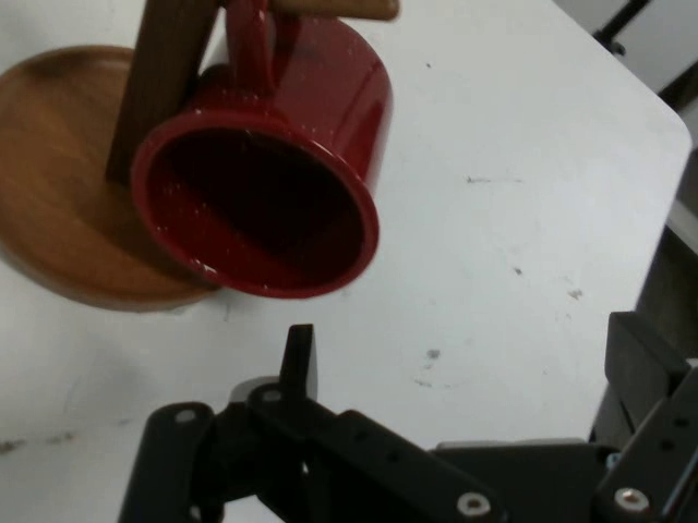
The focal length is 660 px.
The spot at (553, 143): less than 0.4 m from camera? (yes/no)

No

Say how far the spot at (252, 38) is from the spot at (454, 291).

Best guess: 0.237 m.

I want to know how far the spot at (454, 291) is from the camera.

The spot at (454, 291) sits about 0.418 m away.

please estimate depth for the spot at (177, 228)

Roughly 0.295 m from the viewpoint.

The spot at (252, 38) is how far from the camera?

Estimated at 0.224 m.

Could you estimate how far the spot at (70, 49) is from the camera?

Close to 0.341 m.

